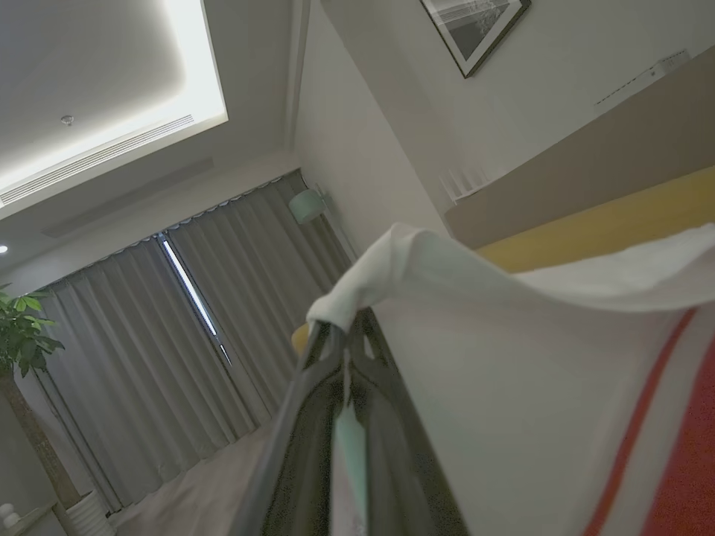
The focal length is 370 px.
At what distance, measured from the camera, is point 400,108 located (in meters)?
1.874

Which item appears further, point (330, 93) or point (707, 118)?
point (330, 93)

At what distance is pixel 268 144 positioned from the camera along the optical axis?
3460mm

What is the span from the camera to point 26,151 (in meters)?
2.195

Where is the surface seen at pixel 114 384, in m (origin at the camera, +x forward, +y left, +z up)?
(3.011, 2.124, -1.018)

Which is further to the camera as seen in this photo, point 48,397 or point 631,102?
point 48,397

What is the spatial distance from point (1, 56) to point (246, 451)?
2.801 meters

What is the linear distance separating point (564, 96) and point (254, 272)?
9.217 ft

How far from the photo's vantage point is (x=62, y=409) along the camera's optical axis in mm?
2876

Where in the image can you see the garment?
(536,372)

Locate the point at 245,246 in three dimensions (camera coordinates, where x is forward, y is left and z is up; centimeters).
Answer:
(346.5, 107.6, 21.1)

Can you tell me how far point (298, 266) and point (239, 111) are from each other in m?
1.446

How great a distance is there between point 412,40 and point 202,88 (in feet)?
4.939

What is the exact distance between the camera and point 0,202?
233.3cm

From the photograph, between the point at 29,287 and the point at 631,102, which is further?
the point at 29,287

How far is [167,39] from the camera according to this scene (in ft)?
6.740

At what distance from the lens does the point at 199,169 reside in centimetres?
322.7

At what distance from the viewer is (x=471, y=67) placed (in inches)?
61.73
